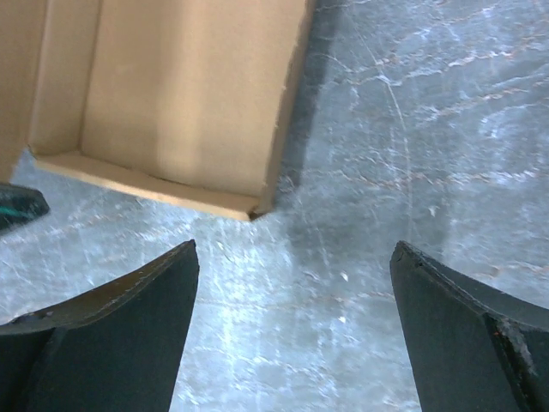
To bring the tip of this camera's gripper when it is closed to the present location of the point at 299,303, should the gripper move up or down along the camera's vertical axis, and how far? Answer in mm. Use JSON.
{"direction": "down", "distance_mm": 37}

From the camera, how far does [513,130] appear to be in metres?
0.175

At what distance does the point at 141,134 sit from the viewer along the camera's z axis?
0.226 meters

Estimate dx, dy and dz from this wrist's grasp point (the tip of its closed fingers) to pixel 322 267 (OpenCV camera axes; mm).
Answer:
(18, 16, 53)

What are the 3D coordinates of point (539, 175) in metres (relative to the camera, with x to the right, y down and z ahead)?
(0.130, -0.015, 0.173)

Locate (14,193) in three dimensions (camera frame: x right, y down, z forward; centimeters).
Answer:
(-11.2, -0.5, 16.6)

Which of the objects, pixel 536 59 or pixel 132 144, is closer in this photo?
pixel 536 59

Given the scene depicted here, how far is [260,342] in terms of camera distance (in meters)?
0.213

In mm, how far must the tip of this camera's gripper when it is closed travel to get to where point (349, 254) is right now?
60

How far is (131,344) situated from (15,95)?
0.161 m

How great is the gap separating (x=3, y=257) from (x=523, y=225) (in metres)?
0.317

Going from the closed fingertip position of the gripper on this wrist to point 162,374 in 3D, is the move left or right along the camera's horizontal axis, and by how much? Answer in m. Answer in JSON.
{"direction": "left", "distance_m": 0.041}

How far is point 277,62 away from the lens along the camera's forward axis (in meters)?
0.203

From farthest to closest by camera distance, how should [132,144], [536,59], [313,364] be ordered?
[132,144] → [313,364] → [536,59]

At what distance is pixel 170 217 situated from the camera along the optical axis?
8.85 inches

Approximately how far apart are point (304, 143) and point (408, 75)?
6.4cm

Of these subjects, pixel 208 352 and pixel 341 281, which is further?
pixel 208 352

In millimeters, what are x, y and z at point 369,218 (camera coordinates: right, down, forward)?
(51, 7, 195)

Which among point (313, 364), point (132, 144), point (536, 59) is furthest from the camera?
point (132, 144)

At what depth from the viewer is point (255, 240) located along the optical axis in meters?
0.212

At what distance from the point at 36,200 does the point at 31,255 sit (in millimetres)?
100

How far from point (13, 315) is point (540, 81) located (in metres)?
0.344

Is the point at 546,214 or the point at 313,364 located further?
the point at 313,364

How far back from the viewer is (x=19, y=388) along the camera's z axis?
0.059m

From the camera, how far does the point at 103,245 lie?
0.237m

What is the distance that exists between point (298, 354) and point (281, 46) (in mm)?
171

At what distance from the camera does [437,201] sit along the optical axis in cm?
18.5
